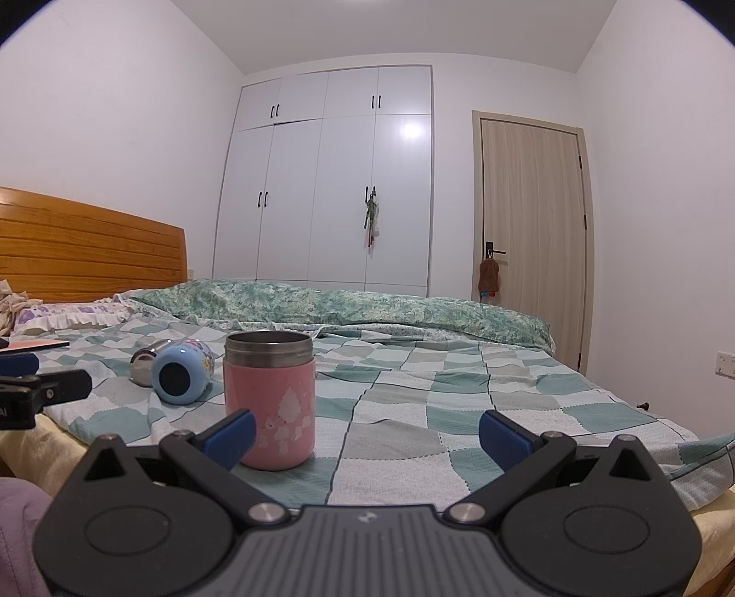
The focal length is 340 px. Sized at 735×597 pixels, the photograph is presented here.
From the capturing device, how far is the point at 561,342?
2187 millimetres

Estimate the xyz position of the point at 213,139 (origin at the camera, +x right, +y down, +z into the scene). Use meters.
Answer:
(-1.298, -1.606, 2.326)

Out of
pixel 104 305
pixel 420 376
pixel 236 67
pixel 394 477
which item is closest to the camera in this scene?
pixel 394 477

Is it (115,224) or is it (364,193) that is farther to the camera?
(364,193)

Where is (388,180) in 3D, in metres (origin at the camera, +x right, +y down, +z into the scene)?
(0.146, -1.099, 2.328)

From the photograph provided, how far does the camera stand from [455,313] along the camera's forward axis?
116.2 centimetres

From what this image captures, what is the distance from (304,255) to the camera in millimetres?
2480

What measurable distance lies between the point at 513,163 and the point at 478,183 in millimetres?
341

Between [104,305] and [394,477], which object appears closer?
[394,477]

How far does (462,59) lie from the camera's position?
2.127 metres

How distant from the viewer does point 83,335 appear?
0.818m

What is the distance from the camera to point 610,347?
1893 mm

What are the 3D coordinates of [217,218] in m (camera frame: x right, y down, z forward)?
(-1.290, -0.953, 2.600)

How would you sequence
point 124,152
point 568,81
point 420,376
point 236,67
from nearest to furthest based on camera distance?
point 420,376 → point 124,152 → point 568,81 → point 236,67

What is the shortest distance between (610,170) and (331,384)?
8.028ft

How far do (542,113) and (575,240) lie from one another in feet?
3.555

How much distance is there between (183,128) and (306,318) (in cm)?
200.6

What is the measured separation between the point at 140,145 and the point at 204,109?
2.617 feet

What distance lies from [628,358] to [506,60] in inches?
100.63

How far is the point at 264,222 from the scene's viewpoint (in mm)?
2525

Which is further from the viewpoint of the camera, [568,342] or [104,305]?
[568,342]

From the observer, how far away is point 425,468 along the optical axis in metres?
0.276

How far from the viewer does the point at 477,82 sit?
2.128 meters
